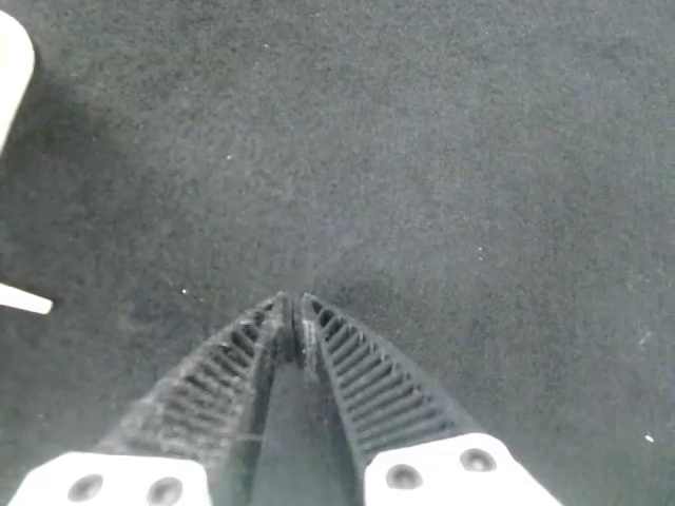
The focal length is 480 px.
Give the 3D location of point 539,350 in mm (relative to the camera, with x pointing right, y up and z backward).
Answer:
(66, -33, -152)

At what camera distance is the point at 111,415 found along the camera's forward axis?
0.13 metres

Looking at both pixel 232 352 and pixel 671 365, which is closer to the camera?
pixel 232 352

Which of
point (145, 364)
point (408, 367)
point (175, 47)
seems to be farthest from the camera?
point (175, 47)

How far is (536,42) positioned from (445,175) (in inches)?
2.57

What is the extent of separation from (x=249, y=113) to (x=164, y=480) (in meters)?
0.11

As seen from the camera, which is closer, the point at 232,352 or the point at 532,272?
the point at 232,352

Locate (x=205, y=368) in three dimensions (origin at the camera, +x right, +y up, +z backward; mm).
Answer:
(-26, -25, -99)

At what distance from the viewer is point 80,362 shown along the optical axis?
0.13 m

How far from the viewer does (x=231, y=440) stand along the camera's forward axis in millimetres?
83

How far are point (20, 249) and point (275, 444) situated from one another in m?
0.09

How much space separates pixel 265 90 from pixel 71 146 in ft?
0.20

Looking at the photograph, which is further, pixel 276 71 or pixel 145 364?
pixel 276 71

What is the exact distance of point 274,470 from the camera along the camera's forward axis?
0.436 ft

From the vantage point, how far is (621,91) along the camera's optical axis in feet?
0.58

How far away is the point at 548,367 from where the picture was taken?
151mm

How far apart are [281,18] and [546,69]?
0.10m

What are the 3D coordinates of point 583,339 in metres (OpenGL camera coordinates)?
(0.081, -0.030, -0.155)

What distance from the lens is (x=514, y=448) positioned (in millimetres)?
144

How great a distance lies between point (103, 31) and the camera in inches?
6.06

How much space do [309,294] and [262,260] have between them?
1.8 centimetres

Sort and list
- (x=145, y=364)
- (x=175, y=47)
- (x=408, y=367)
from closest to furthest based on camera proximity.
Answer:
(x=408, y=367) → (x=145, y=364) → (x=175, y=47)

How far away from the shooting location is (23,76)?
14.5 cm
